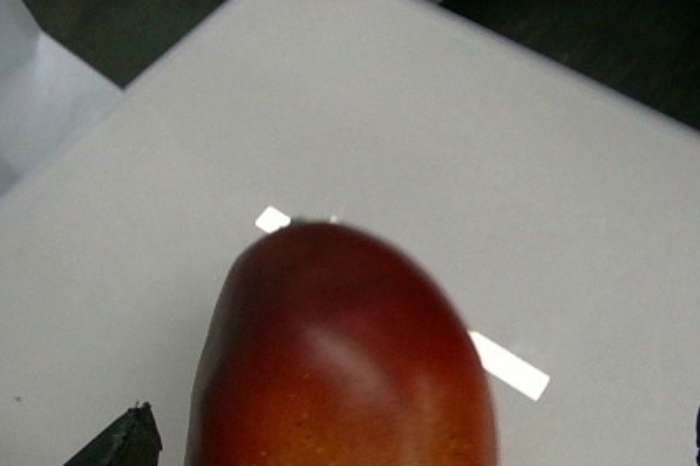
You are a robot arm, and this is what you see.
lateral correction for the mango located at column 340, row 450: Left by 13 millimetres
